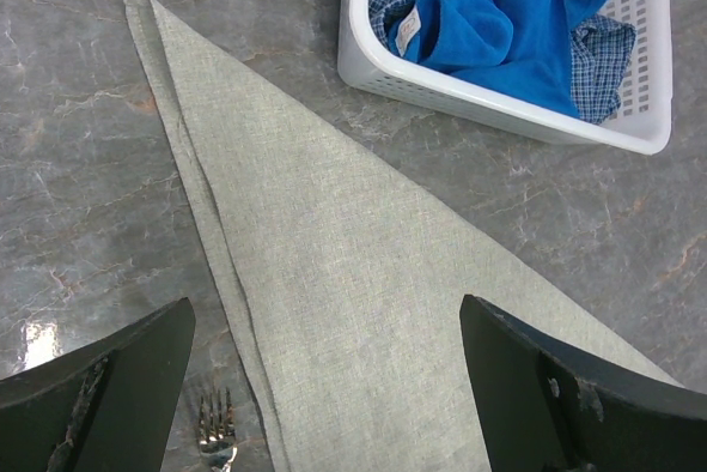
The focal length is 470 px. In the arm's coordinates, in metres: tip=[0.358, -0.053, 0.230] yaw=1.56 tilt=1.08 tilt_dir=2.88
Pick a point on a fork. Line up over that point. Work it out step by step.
Fork: at (217, 434)
Going straight down, the gripper lands at: (208, 315)
Error right in the picture ≈ 0.008 m
Error up in the picture ≈ -0.086 m
Picture right, in the arm's axes = (cos(yaw), sin(yaw)) = (cos(1.56), sin(1.56)) = (0.011, 1.000)
Picture up, in the arm's axes = (-sin(yaw), cos(yaw)) = (-1.000, 0.011)
Move = error right × picture right + error up × picture up = 0.008 × (0.011, 1.000) + (-0.086) × (-1.000, 0.011) = (0.086, 0.007) m
Target = tip + move = (0.358, -0.053) + (0.086, 0.007) = (0.444, -0.046) m
Distance to move = √(0.086² + 0.007²) = 0.086 m
Lined up already (within 0.02 m)? 0.086 ≥ 0.02, so no
